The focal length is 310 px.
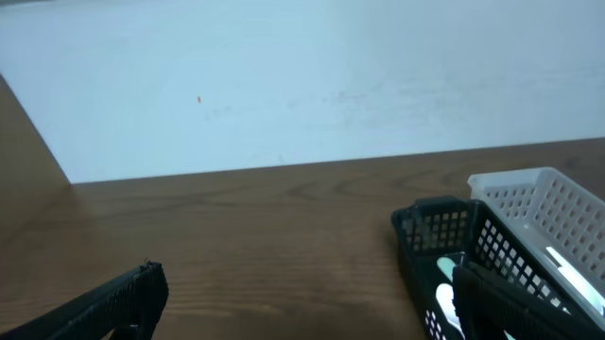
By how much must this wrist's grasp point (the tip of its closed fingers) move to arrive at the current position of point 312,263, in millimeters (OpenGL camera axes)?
(12, -101, -348)

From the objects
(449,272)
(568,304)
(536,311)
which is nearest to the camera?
(536,311)

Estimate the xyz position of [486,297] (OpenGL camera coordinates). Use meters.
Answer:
(0.045, -0.032, -0.076)

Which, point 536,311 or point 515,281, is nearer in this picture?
point 536,311

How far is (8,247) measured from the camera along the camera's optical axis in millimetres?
535

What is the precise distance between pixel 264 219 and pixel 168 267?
0.544 ft

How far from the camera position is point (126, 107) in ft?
1.966

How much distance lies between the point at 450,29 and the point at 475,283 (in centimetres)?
55.6

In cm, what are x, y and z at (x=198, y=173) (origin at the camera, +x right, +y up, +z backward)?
(-23.6, -0.6, -68.4)

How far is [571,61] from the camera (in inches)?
21.83

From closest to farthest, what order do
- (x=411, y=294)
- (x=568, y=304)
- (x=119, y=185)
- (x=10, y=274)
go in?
(x=568, y=304), (x=411, y=294), (x=10, y=274), (x=119, y=185)

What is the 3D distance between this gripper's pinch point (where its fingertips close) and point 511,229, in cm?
34.2

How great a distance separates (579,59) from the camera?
0.553 metres

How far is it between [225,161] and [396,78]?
1.273 feet

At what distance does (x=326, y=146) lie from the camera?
64.8cm

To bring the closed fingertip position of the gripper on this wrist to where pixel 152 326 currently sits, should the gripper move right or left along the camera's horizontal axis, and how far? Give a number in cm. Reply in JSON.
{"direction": "left", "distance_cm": 4.6}

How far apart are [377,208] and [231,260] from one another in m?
0.256

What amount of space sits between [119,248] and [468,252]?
54.2 cm

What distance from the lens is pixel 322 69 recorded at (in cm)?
55.8

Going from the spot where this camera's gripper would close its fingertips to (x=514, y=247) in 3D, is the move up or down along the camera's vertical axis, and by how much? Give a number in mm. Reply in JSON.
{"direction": "down", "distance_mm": 51}

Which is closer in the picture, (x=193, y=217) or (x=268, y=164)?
(x=193, y=217)

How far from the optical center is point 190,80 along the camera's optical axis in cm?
57.1

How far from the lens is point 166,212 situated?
57.7 centimetres

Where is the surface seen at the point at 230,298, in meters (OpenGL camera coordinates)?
(-0.100, -0.171, -0.408)

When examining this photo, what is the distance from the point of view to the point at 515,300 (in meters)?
0.067

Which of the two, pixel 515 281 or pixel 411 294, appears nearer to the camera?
pixel 515 281

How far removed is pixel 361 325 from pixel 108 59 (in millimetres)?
602
